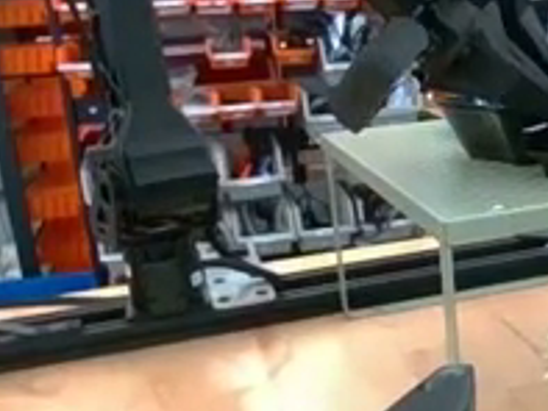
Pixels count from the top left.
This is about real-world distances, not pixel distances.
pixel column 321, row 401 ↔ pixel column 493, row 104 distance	24 centimeters.
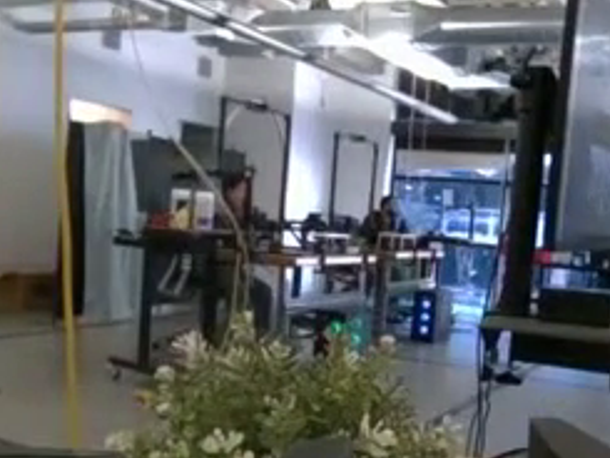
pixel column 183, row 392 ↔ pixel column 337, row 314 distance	460 centimeters.
